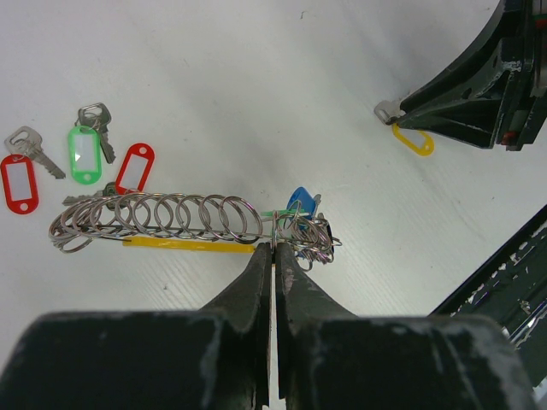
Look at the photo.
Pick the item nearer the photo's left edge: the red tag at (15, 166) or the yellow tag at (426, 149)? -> the red tag
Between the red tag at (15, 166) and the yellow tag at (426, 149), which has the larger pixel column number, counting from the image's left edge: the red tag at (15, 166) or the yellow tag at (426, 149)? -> the yellow tag
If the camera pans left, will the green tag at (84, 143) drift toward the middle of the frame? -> yes
